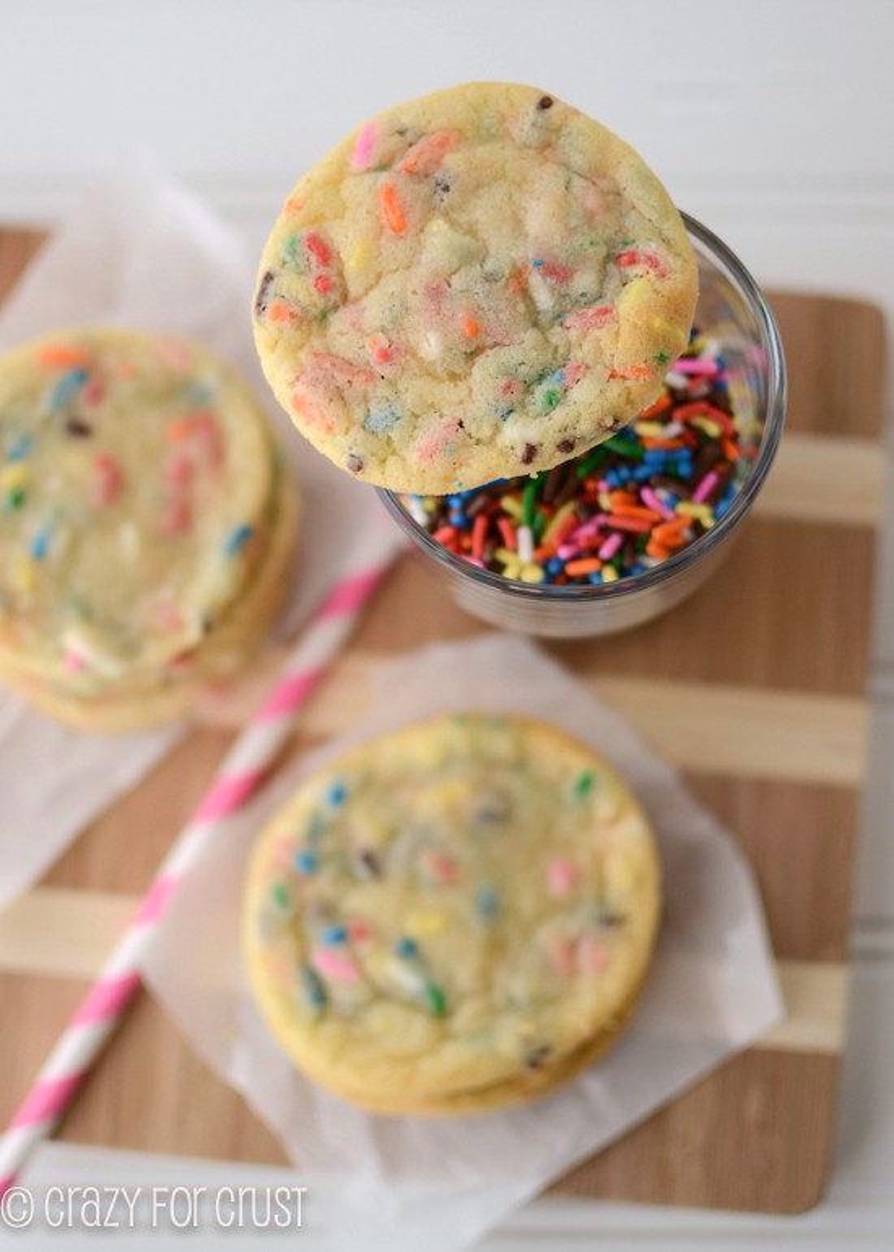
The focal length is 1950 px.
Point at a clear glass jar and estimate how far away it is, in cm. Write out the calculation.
Pixel: (703, 555)
Edge pixels: (524, 633), (774, 321)
Span in the image = sqrt((774 - 524)^2 + (633 - 321)^2) = 400 px
Physical span ≈ 7.3 cm
Distance = focal length * physical span / span in the image = 1950 * 7.3 / 400 = 35.6 cm
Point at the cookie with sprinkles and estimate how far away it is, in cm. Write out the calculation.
Pixel: (472, 291)
Edge pixels: (267, 376), (673, 207)
Span in the image = sqrt((673 - 267)^2 + (376 - 207)^2) = 440 px
Physical span ≈ 6.8 cm
Distance = focal length * physical span / span in the image = 1950 * 6.8 / 440 = 30.1 cm
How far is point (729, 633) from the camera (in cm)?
40.0
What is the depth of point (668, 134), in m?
0.429
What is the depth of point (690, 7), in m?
0.429
